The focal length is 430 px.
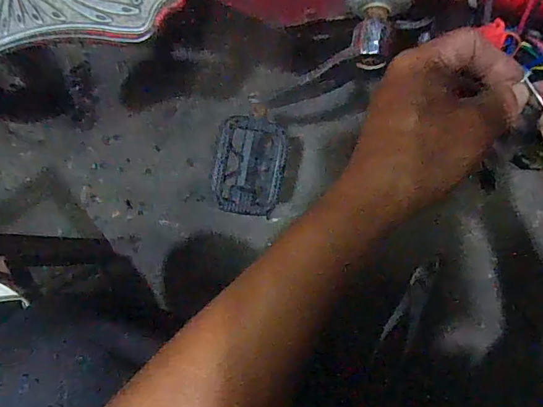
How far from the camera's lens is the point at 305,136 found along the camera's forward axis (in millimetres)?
425

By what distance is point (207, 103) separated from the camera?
653 millimetres

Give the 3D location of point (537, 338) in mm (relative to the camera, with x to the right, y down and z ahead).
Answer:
(323, 164, 523)

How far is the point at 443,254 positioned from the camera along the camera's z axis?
0.56 metres

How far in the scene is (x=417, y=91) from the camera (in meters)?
0.22

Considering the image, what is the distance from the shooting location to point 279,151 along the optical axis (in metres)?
0.42

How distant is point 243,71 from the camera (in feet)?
2.10

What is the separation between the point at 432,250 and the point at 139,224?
0.42 meters

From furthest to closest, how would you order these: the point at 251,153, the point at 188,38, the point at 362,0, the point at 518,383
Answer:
the point at 188,38 → the point at 518,383 → the point at 251,153 → the point at 362,0

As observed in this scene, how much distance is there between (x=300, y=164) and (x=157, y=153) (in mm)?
306

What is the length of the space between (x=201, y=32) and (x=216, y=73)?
6.1cm

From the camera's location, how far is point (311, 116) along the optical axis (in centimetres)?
42.0

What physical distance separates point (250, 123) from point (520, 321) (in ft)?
1.36

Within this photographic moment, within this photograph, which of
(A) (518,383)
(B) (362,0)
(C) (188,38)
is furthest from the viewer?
(C) (188,38)

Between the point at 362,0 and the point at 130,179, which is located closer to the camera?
the point at 362,0

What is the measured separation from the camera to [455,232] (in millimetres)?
564

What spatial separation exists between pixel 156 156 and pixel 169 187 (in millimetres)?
51

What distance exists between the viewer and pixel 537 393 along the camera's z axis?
1.664 feet

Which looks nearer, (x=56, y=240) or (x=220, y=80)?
(x=56, y=240)

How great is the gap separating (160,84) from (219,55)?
0.10 meters

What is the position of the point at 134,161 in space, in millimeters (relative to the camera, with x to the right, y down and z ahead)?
(-211, -64, 665)

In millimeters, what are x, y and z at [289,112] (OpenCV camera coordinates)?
(18, -88, 417)

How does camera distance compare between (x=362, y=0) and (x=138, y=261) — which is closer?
(x=362, y=0)
